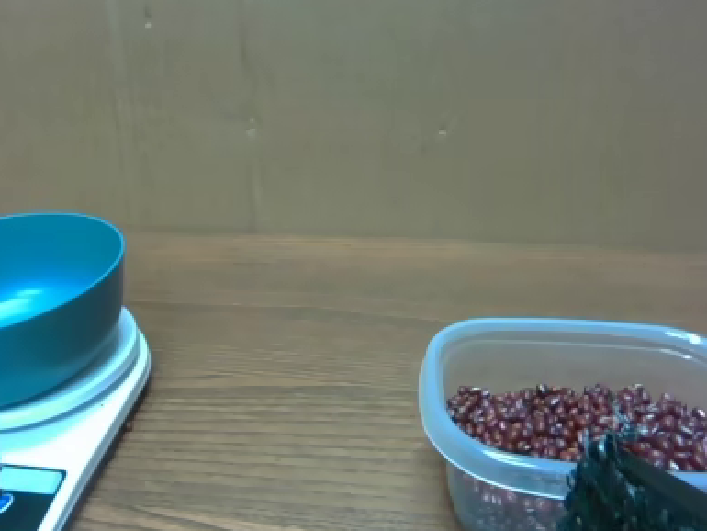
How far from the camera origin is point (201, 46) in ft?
1.890

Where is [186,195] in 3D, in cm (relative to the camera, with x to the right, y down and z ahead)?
(-18.5, -7.7, 64.2)

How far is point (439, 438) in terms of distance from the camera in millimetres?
272

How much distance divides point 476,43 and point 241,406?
1.259ft

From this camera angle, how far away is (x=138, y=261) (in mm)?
581

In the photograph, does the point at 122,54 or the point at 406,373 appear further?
the point at 122,54

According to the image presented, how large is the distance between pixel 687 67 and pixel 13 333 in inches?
22.28

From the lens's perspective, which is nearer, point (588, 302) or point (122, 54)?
point (588, 302)

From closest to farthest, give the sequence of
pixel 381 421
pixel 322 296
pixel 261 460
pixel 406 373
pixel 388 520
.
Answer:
pixel 388 520 < pixel 261 460 < pixel 381 421 < pixel 406 373 < pixel 322 296

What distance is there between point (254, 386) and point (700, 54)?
0.467m

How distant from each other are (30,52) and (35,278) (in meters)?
0.311

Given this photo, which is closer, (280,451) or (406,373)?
(280,451)

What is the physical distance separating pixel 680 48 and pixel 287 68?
13.61 inches

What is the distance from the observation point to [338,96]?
58.3 cm

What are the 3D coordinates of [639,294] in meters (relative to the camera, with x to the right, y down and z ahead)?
(0.238, 0.024, 0.529)

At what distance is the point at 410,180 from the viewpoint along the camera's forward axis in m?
0.610

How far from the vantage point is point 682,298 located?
52.3 cm

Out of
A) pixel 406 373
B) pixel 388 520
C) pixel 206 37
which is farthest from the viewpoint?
pixel 206 37

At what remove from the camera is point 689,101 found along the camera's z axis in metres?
0.555

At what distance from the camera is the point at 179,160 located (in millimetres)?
626

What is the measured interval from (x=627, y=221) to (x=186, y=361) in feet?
1.436

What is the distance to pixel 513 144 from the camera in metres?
0.585

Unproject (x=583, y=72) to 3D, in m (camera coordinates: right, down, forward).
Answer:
(0.203, -0.173, 0.552)
